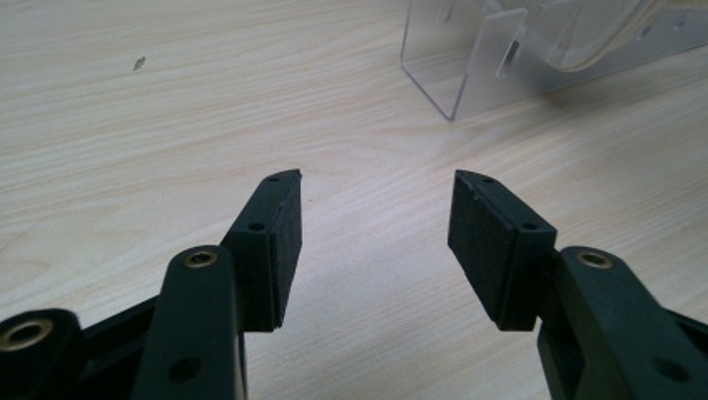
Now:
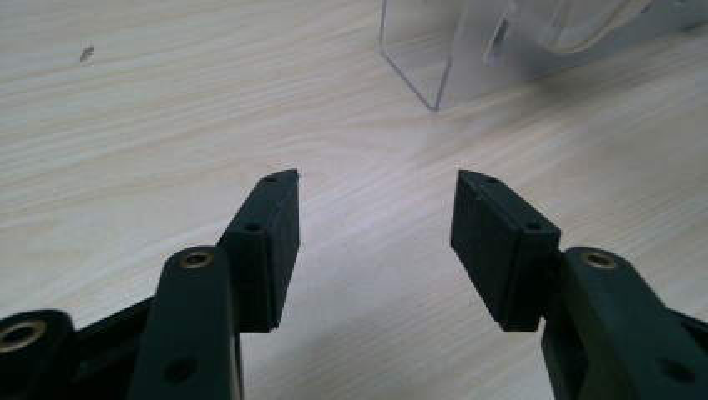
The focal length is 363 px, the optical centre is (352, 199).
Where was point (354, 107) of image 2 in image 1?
[378, 115]
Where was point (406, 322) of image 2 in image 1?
[423, 301]
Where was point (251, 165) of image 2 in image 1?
[286, 163]
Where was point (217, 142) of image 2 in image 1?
[256, 142]
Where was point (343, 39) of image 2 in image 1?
[367, 54]
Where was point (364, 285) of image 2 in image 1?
[387, 269]
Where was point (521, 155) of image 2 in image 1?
[529, 161]
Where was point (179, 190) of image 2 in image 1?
[224, 183]
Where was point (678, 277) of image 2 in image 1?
[670, 272]
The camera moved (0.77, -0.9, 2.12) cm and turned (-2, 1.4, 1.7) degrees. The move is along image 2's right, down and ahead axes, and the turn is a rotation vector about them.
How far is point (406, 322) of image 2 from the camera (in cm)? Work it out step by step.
Same point in image 1: (423, 301)
Lens distortion: small
Without the rotation = (423, 301) rotated by (2, -1.4, -1.7) degrees = (416, 285)
Disparity in y = 285 − 322 = -37 px
Pixels from centre = 285 − 199 = 86 px
Depth = (focal length × move down − pixels from centre × move ahead) / disparity = (363 × (-0.9) − 86 × 2.12) / (-37) = (-326.7 − 182.32) / (-37) = -509.02 / (-37) = 13.8 cm
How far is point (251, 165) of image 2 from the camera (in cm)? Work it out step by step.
Same point in image 1: (286, 163)
Lens distortion: small
Without the rotation = (286, 163) rotated by (2, -1.4, -1.7) degrees = (275, 152)
Disparity in x = 275 − 251 = 24 px
Pixels from centre = 275 − 352 = -77 px
Depth = (focal length × move right − pixels from centre × move ahead) / disparity = (363 × 0.77 − (-77) × 2.12) / 24 = (279.51 − (-163.24)) / 24 = 442.75 / 24 = 18.4 cm
